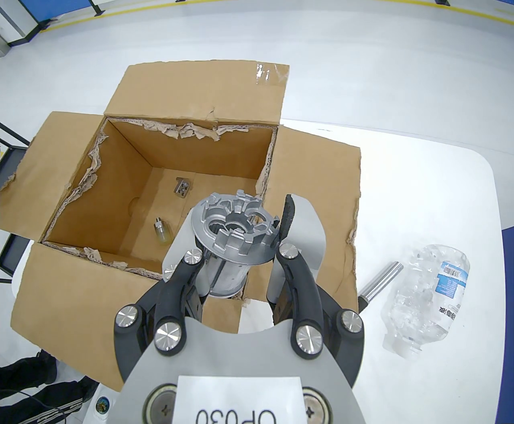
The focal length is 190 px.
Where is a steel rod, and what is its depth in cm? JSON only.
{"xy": [379, 278], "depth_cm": 31.7}
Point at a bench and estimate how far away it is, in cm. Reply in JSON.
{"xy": [441, 193], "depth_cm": 35.8}
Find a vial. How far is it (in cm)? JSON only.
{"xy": [161, 232], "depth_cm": 38.1}
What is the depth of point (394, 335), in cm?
28.9
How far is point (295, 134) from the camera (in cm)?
26.9
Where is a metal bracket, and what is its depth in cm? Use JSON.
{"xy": [182, 187], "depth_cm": 41.7}
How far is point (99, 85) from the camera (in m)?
1.715
